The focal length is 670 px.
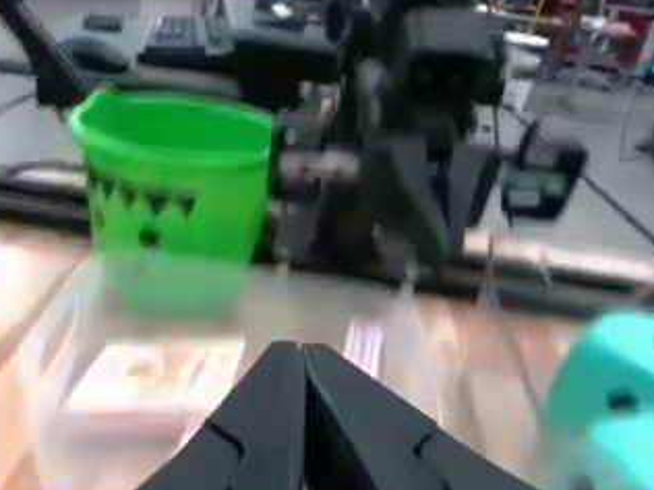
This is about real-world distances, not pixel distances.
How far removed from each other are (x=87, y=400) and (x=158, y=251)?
0.457 feet

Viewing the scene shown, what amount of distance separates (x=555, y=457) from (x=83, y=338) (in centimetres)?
25.8

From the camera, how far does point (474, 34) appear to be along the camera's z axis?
15.45 inches

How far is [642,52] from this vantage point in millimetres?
5167

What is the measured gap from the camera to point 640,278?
71.2 cm

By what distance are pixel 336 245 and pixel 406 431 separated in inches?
20.50

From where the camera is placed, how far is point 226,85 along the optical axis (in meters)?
0.981

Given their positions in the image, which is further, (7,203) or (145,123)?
(7,203)

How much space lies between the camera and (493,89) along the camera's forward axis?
406 mm

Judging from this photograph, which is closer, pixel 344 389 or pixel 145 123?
pixel 344 389

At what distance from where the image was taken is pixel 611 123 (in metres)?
5.125

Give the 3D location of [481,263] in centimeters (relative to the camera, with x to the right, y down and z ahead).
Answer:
(14.6, 1.8, 67.4)

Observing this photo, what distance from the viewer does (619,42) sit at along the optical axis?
518.2 centimetres

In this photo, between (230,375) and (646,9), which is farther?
(646,9)

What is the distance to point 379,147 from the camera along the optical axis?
15.38 inches

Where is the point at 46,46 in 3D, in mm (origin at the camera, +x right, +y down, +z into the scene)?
(-248, -176, 568)

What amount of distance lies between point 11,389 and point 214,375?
132 millimetres

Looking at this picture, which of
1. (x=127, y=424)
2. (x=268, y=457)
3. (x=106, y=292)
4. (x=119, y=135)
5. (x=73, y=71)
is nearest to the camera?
(x=268, y=457)

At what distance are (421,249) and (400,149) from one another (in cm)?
5.9

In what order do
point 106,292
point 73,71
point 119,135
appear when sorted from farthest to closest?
point 73,71, point 119,135, point 106,292

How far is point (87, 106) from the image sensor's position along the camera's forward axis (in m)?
0.492

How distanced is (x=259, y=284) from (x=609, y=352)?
0.209 meters

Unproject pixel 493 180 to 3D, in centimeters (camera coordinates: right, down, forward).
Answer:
(9.5, -3.7, 40.9)
